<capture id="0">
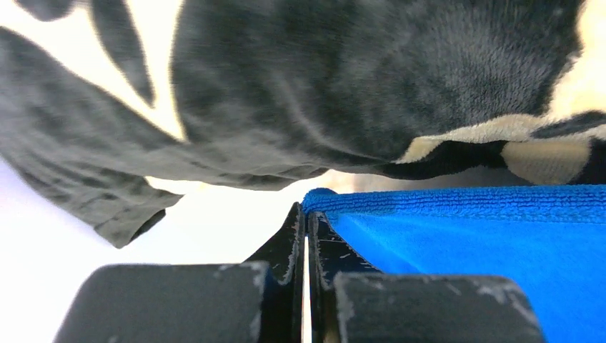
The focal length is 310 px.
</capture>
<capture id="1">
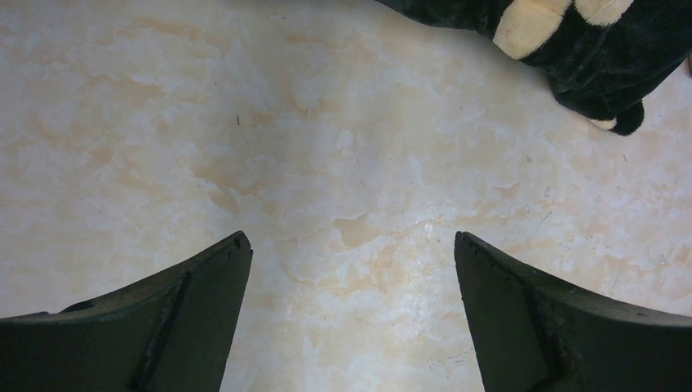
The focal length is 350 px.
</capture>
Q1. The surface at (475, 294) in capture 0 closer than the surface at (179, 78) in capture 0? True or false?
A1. true

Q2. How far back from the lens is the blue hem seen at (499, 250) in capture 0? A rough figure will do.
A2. roughly 15 cm

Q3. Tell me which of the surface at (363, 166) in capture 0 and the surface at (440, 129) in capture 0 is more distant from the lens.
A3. the surface at (363, 166) in capture 0

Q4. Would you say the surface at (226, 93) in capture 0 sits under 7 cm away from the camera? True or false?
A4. false

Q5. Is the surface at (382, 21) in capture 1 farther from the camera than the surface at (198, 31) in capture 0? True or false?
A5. true

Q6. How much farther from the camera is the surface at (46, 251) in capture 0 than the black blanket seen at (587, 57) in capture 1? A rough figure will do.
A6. 9 cm

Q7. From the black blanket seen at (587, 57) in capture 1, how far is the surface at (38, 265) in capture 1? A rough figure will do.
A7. roughly 44 cm

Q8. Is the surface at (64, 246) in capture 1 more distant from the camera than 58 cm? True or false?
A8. false

